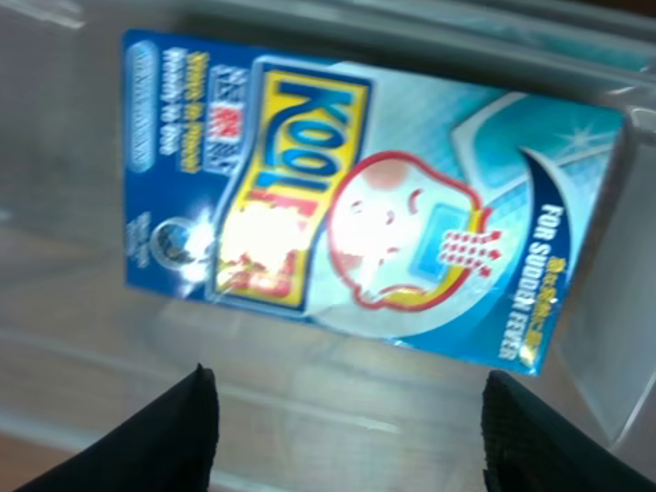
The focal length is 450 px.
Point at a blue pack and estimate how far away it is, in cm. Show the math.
Position in the image: (361, 196)
Endpoints: (124, 150), (581, 244)
Apparent size = sqrt((581 - 124)^2 + (244 - 150)^2) = 467 px
Real size: about 16.7 cm
Depth = focal length * real size / apparent size = 450 * 16.7 / 467 = 16.1 cm
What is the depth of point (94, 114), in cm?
19.3
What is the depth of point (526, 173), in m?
0.149
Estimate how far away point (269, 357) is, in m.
0.226
